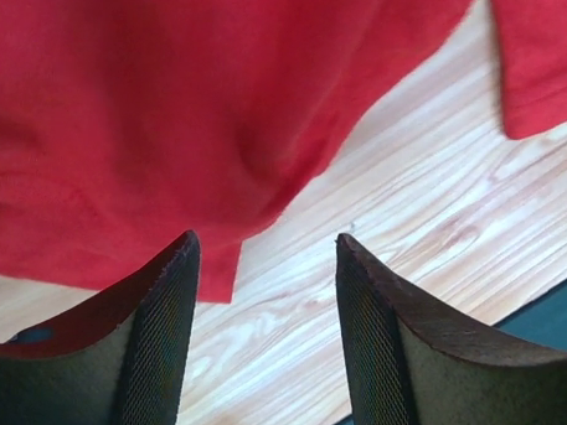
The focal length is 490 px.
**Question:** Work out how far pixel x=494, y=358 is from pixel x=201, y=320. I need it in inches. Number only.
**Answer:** 6

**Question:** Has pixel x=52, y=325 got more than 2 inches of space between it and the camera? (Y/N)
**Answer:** Y

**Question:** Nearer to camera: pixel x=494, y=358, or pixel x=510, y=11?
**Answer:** pixel x=494, y=358

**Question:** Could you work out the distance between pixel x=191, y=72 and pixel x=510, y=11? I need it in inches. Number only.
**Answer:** 4

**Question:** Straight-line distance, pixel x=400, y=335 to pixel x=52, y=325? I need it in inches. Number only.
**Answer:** 2

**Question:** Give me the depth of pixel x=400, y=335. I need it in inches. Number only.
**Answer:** 3

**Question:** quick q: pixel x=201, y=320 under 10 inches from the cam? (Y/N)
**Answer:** Y

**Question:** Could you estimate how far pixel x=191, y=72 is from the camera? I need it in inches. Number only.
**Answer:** 6

